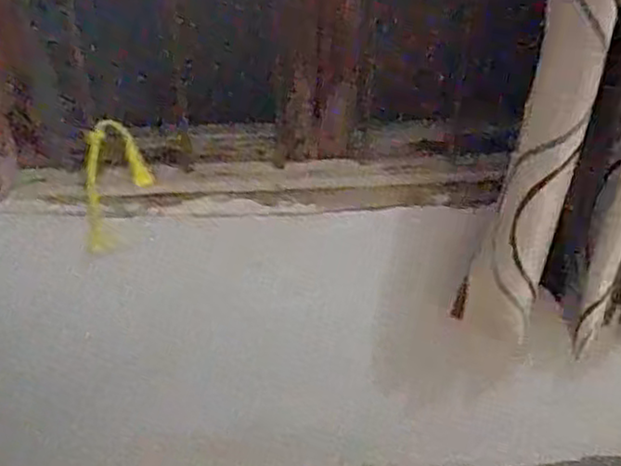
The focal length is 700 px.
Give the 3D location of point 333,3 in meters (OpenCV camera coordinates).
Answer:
(0.030, -0.293, 0.895)

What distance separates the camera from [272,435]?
1175mm

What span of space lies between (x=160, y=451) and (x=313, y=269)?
43.0 centimetres

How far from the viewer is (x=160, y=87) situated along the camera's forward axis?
2.956ft

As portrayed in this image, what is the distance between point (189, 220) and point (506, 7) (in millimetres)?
507

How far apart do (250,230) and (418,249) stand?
0.253 metres

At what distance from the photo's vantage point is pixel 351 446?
1208mm

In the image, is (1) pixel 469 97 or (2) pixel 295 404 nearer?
(1) pixel 469 97

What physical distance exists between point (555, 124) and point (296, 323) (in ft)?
1.740

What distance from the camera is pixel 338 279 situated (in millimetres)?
1078

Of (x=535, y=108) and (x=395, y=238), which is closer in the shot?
(x=535, y=108)

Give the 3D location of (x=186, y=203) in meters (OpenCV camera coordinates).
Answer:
(-0.172, -0.040, 0.967)

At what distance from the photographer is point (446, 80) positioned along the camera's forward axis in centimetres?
94.9

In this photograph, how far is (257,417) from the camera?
1.165 metres

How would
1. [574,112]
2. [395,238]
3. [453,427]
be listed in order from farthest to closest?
1. [453,427]
2. [395,238]
3. [574,112]

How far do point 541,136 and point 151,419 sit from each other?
0.776 m

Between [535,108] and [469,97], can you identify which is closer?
[535,108]

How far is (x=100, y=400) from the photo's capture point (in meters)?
1.116

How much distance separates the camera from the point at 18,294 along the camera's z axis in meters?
0.961

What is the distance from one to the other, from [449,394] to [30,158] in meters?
0.782

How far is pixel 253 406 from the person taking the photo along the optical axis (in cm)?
115.9

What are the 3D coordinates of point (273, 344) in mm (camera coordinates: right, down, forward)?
(-60, 181, 1131)

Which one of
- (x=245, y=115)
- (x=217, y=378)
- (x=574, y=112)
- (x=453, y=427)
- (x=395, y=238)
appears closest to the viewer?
(x=574, y=112)
